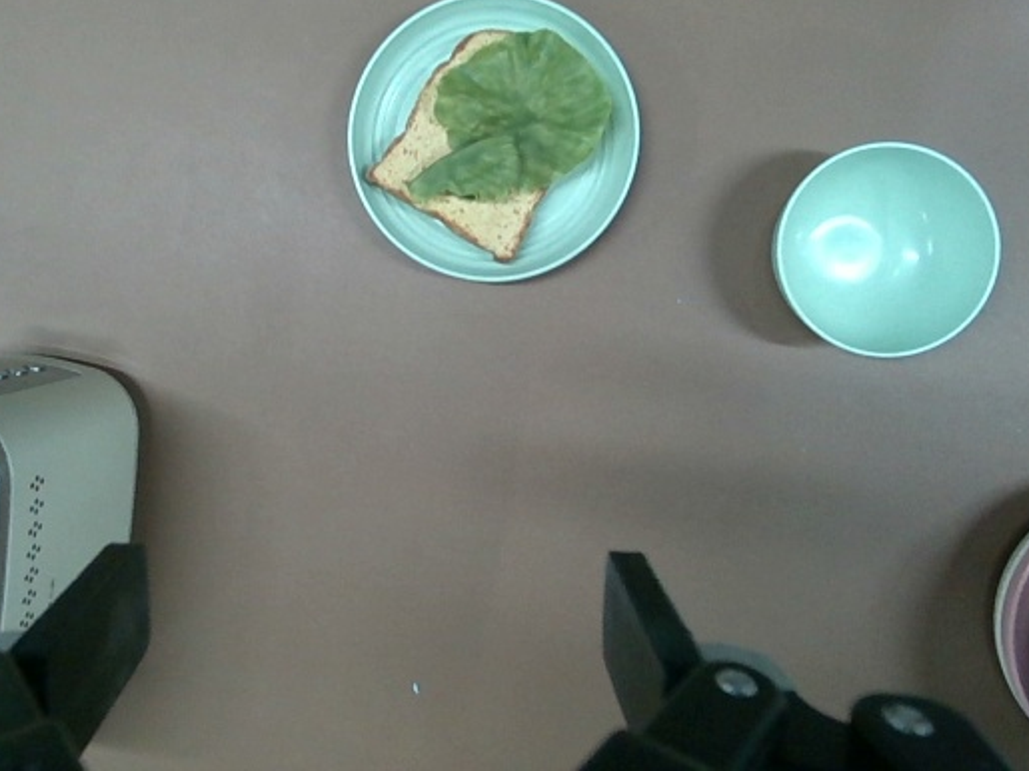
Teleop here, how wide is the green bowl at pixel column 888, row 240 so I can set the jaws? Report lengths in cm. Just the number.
13.4

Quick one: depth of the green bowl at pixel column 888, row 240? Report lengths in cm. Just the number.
51.7

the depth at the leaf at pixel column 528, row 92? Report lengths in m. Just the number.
0.522

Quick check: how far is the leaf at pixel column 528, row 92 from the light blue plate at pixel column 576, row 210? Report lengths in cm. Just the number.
8.7

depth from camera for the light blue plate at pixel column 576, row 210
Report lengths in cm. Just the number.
53.8

